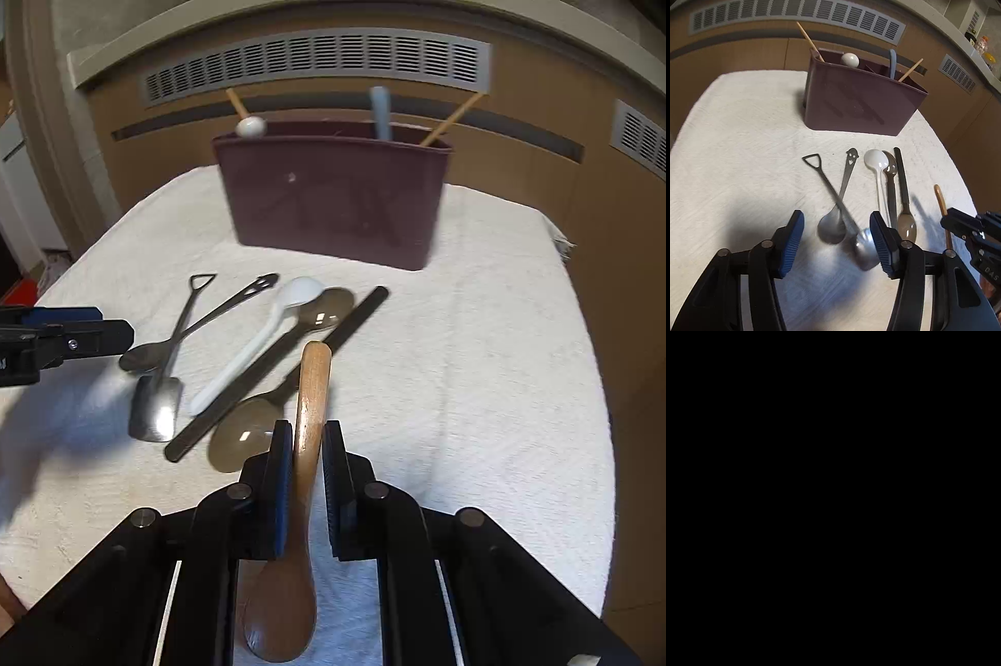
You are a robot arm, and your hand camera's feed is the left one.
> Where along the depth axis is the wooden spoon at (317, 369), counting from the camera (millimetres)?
147 mm
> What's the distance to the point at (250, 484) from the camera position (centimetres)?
8.1 cm
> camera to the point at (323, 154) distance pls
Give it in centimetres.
19.7 cm
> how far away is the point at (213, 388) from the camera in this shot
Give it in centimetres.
17.5 cm
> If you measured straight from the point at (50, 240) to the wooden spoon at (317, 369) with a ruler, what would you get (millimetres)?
2027 mm
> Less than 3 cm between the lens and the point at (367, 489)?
nope
